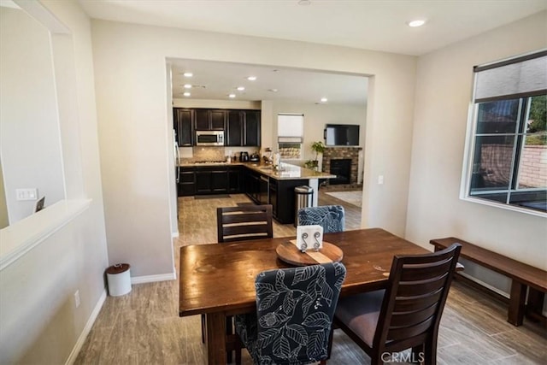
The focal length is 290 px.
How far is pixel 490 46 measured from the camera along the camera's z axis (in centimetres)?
301

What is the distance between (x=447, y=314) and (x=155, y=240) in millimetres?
3006

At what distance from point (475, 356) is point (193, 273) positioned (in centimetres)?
217

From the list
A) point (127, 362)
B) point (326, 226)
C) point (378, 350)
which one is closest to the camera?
point (378, 350)

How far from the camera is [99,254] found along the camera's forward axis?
281 cm

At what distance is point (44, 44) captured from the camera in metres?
2.73

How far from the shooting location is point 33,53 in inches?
108

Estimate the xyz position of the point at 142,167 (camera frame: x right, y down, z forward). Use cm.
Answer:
(-136, -15, 303)

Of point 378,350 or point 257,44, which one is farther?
point 257,44

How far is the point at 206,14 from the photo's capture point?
2.66 metres

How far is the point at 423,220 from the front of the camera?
3922 millimetres

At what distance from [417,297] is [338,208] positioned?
1.23m

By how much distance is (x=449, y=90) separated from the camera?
3463 millimetres

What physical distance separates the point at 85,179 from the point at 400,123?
3.70 meters

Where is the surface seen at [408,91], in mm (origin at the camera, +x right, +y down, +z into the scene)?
(1817, -1226, 3910)

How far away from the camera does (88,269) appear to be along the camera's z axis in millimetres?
2479

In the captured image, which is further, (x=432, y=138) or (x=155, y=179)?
(x=432, y=138)

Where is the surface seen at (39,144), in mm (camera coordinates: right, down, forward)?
(-2272, -365, 2834)

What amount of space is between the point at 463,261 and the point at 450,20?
101 inches

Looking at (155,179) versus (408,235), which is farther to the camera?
(408,235)

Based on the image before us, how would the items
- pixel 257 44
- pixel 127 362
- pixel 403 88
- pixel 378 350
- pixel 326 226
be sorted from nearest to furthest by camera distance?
pixel 378 350, pixel 127 362, pixel 326 226, pixel 257 44, pixel 403 88

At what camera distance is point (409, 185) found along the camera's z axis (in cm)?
410

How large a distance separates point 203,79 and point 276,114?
381 cm
